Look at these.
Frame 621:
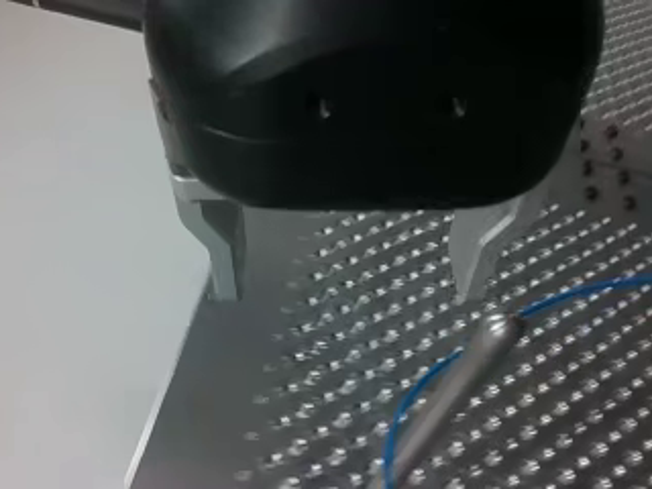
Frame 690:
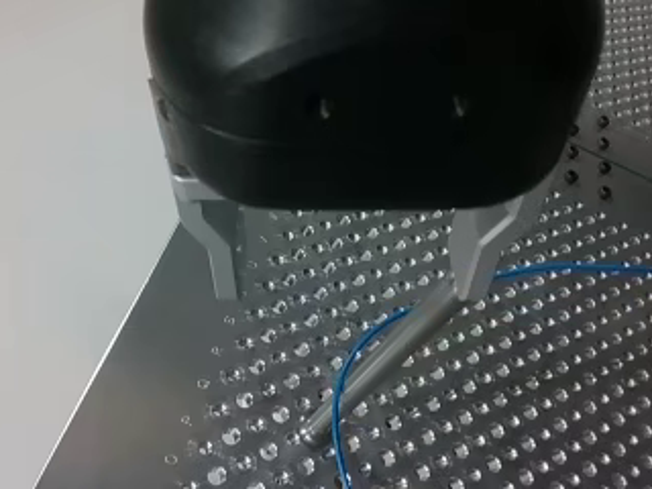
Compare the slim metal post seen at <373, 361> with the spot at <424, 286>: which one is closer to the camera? The slim metal post seen at <373, 361>
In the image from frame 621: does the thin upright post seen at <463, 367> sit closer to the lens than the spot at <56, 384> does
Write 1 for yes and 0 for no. 1
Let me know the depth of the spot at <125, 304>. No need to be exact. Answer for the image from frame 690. Roughly 32 cm
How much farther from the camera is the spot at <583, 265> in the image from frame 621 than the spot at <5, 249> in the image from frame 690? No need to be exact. 11 cm
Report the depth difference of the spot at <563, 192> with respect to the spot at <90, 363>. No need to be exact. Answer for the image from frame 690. Roughly 19 cm
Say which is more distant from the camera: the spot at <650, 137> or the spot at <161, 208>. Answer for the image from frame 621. The spot at <650, 137>
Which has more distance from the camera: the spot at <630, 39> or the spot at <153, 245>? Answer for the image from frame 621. The spot at <630, 39>
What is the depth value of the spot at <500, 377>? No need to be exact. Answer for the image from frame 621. Roughly 36 cm
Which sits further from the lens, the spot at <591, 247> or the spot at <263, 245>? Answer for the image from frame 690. The spot at <591, 247>
